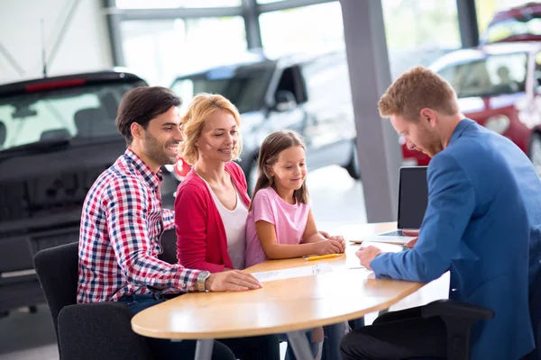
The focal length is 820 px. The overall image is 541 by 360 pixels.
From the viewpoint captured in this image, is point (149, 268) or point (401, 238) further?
point (401, 238)

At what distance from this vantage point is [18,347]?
16.3 feet

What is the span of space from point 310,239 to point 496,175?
1062 mm

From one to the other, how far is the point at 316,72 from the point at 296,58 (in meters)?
0.32

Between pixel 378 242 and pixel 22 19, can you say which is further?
pixel 22 19

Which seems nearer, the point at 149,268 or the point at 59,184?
the point at 149,268

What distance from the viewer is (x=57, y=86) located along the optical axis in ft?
16.5

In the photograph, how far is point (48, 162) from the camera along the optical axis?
4828 millimetres

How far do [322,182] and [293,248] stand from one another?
24.6 ft

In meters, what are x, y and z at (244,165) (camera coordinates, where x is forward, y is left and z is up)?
(7.30, 0.23, 0.13)

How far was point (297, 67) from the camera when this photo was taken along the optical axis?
8.30 meters

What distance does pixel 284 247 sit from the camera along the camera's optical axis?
3092 mm

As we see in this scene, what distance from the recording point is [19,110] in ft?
16.6

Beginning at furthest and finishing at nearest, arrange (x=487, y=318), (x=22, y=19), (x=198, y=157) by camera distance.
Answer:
(x=22, y=19), (x=198, y=157), (x=487, y=318)

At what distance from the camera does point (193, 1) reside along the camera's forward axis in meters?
12.9

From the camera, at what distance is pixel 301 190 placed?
3305 millimetres

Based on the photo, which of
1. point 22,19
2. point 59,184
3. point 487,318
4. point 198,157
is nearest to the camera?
point 487,318

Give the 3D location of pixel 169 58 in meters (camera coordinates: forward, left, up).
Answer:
(12.97, 1.60, 1.93)

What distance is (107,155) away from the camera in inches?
190

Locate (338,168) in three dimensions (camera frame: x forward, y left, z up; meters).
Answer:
(11.22, -0.93, 0.15)

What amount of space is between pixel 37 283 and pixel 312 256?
7.14 ft

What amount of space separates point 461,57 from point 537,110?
3.78 ft

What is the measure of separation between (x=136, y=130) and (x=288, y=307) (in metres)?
0.97
